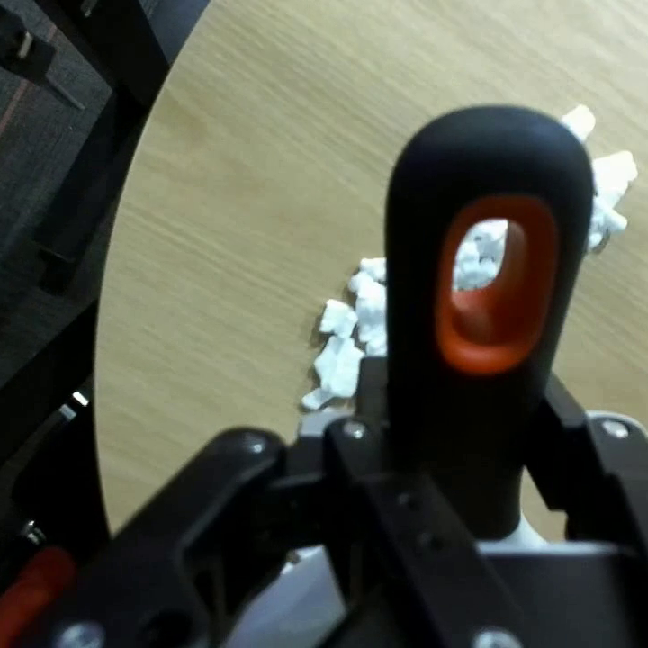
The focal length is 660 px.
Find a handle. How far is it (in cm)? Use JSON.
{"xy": [491, 165], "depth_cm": 10.0}
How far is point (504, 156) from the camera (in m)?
0.100
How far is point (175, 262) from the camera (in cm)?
41.4
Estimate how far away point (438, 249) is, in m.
0.109
